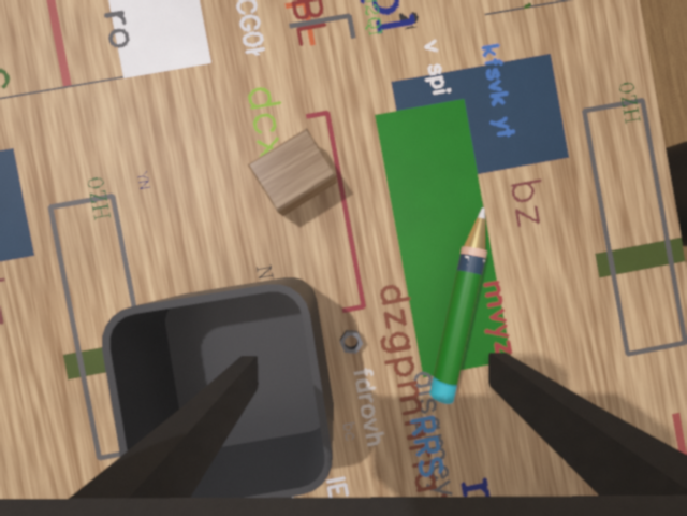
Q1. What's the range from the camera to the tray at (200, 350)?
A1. 18.0 centimetres

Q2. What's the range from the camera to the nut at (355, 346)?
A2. 18.0 centimetres

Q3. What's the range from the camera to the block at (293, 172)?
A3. 16.3 centimetres

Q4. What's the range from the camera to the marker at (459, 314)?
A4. 17.1 centimetres

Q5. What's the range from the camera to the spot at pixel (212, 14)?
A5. 18.2 centimetres

